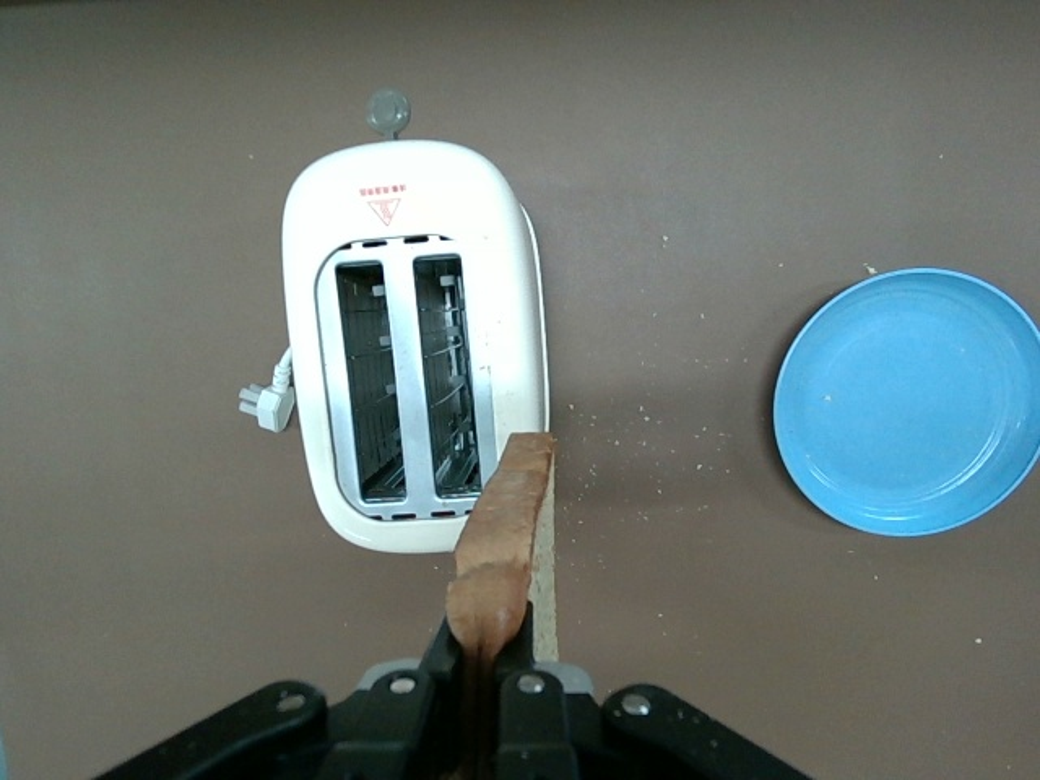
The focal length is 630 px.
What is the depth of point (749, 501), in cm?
49.6
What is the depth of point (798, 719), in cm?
52.1
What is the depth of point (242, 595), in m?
0.528
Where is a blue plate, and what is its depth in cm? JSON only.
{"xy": [907, 398], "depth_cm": 47.2}
